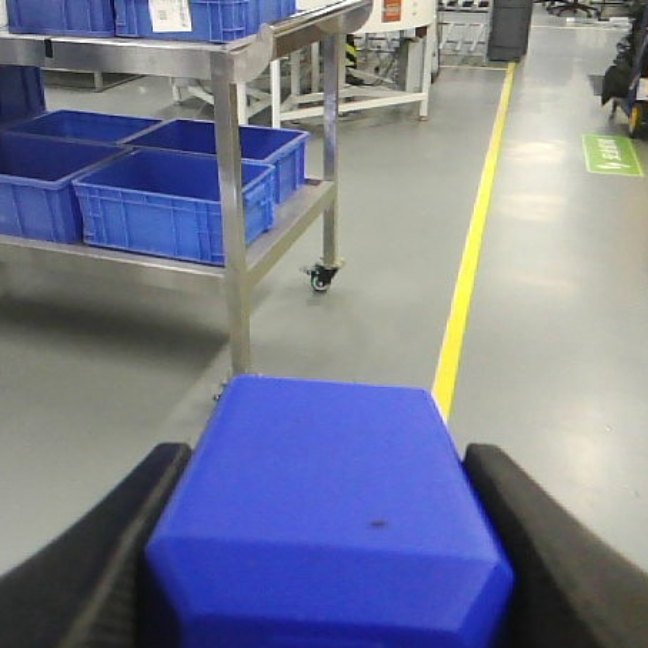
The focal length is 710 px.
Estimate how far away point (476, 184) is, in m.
3.371
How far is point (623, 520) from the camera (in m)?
1.510
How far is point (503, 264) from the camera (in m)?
2.599
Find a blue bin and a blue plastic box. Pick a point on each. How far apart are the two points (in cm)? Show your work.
Blue bin: at (3, 181), depth ~ 172.9 cm
Blue plastic box: at (326, 550), depth ~ 8.5 cm
Offset in the image plane ~ 87.6 cm
Depth offset = 172.9 - 8.5 = 164.4 cm
Distance = sqrt(offset in the image plane**2 + depth offset**2) = sqrt(87.6**2 + 164.4**2) = 186.3 cm
